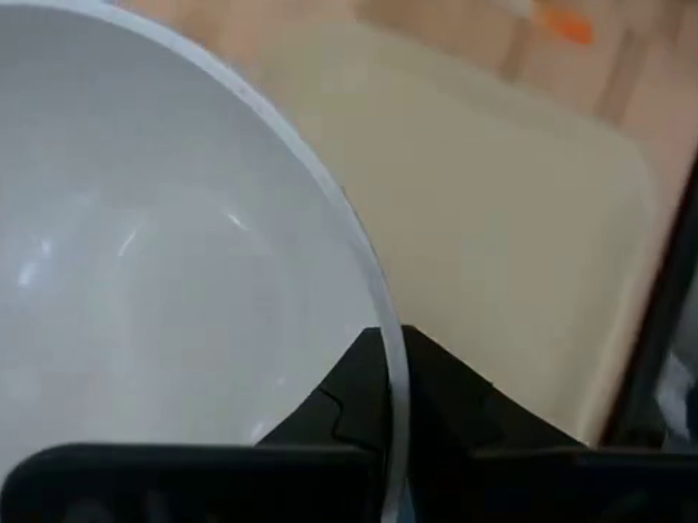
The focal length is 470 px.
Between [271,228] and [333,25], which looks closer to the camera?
[271,228]

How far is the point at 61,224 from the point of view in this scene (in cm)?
13.3

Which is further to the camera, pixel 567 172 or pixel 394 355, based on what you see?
pixel 567 172

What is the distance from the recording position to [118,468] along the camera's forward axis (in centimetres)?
3.4

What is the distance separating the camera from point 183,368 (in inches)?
5.42

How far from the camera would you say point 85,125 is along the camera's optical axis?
0.382ft

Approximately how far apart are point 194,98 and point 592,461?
0.10 meters

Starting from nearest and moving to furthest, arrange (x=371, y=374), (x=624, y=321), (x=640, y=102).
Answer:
(x=371, y=374)
(x=624, y=321)
(x=640, y=102)

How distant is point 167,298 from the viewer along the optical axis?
0.448 feet

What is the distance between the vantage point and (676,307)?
1.319 ft

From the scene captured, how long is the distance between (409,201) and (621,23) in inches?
10.88

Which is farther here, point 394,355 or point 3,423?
point 3,423

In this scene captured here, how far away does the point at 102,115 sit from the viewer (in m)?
0.11

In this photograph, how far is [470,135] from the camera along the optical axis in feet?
1.37

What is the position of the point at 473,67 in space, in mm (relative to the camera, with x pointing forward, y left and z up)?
(425, -110, 173)

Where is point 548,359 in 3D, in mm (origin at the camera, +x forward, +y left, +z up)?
(388, -162, -80)

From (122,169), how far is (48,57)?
0.03 m

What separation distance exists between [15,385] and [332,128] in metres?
0.32

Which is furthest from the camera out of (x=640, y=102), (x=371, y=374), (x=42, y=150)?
(x=640, y=102)

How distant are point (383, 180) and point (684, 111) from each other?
0.29 m

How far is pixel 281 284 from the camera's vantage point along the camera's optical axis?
129 mm

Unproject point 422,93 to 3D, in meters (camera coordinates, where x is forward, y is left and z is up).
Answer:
(0.421, -0.064, 0.148)

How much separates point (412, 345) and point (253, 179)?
0.189ft
